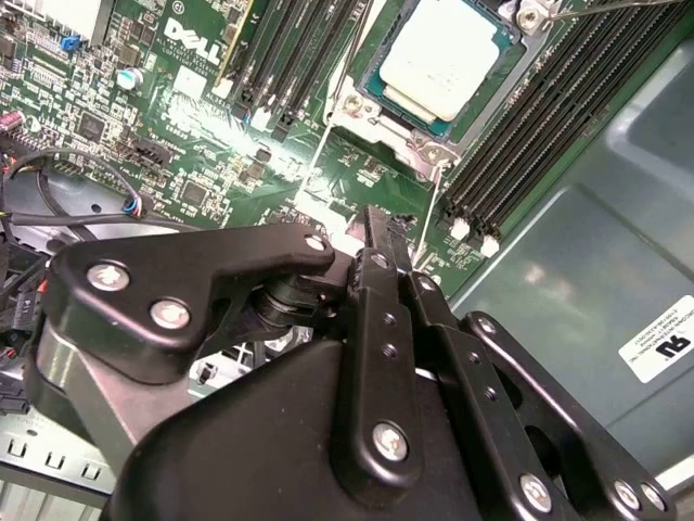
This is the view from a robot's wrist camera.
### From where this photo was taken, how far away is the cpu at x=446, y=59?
It's 7.5 in away.

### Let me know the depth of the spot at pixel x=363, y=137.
Roughly 8.0 in from the viewpoint.

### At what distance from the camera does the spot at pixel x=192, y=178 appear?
Estimated at 9.0 in.

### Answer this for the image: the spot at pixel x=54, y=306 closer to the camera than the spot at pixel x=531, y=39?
yes

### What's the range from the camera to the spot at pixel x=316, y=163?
The spot at pixel x=316, y=163 sits about 8.8 in away.

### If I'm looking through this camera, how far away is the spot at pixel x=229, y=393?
The spot at pixel x=229, y=393 sits about 2.6 in away.

